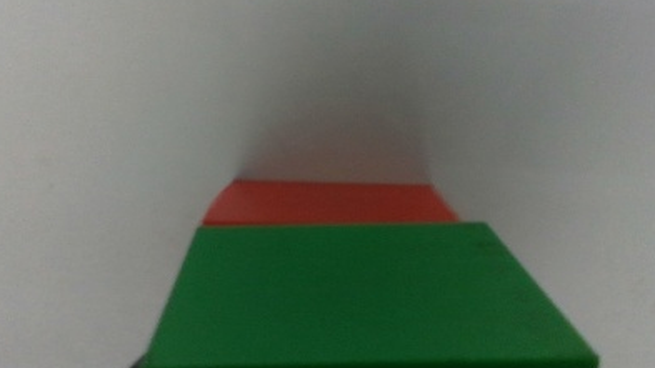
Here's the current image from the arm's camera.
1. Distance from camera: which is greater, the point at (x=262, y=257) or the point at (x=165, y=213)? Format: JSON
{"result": "point at (x=165, y=213)"}
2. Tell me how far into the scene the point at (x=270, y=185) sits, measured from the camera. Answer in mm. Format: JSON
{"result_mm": 178}
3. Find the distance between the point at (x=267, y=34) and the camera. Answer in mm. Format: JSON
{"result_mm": 178}
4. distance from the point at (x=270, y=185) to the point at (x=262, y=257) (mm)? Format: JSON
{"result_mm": 41}
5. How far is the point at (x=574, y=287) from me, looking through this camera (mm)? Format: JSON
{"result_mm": 188}
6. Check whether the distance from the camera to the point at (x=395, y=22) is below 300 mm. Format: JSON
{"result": true}
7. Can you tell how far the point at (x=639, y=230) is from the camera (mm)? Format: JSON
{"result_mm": 189}
